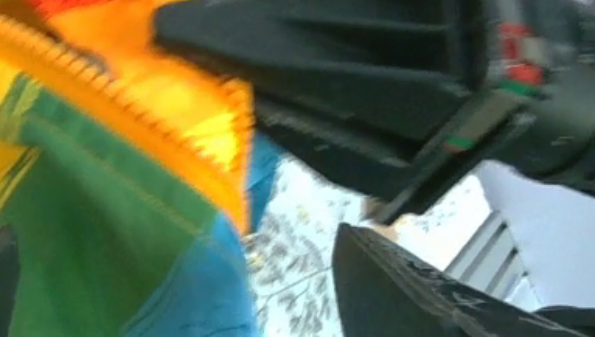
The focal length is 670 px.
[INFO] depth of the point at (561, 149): 0.208 m
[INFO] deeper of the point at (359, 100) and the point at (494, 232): the point at (494, 232)
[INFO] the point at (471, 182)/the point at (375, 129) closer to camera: the point at (375, 129)
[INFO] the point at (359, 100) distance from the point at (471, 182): 0.588 m
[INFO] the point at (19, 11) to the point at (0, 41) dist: 0.021 m
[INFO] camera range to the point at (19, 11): 0.169 m
